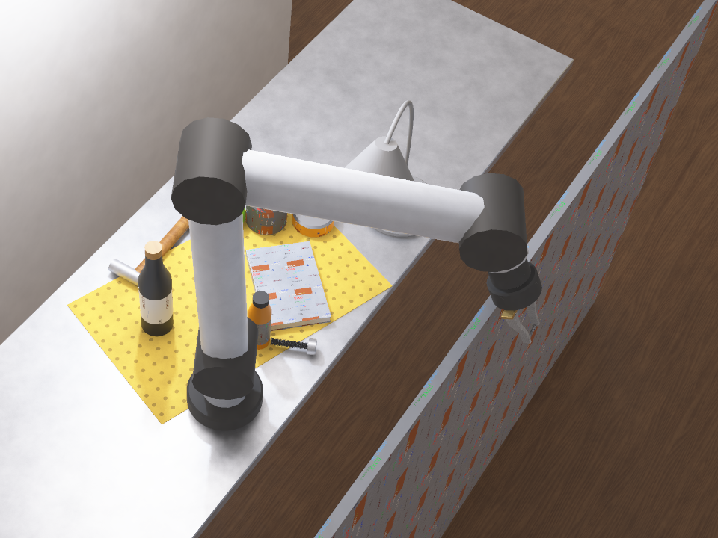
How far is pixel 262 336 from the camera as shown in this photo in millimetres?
2325

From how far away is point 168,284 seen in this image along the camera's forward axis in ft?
7.39

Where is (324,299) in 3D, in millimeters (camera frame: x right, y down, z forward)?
(-67, 58, 2420)

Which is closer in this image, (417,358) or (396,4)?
(396,4)

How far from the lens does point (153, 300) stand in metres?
2.26

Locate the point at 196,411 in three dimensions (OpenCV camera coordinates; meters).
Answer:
(-0.287, 0.252, 2.227)

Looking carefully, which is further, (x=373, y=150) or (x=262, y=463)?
(x=262, y=463)

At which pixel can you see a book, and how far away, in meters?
(289,284), 2.434 meters

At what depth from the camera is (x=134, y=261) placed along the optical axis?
2.46m

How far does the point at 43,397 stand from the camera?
2.25 meters

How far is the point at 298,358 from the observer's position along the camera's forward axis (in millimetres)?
2356

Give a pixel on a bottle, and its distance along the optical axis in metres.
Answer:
[155,293], 2.246 metres

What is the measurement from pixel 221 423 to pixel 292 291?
1.074 ft

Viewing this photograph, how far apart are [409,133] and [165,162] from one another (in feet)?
3.12

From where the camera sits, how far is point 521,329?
6.696 feet

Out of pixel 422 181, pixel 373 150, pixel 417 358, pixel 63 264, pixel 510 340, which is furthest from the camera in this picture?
pixel 417 358

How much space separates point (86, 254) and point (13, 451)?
91.7 cm

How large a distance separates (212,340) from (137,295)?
38.7 cm

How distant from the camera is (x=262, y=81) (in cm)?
342.9
